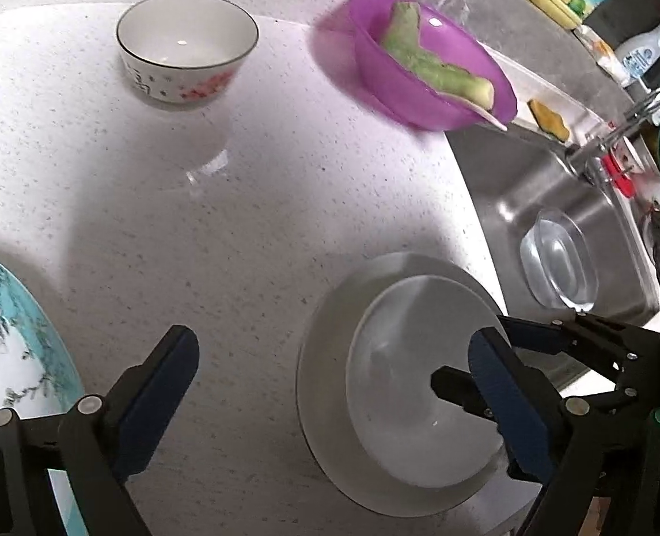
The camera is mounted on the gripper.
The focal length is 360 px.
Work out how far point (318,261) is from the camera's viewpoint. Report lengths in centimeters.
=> Estimated at 23.6 centimeters.
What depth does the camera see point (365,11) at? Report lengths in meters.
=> I'd say 0.331 meters.
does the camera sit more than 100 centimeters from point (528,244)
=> no
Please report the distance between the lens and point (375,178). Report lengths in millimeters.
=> Estimated at 279 millimeters.
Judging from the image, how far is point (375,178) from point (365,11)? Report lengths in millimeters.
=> Around 224 millimeters, point to point.
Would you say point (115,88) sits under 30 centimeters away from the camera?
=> yes
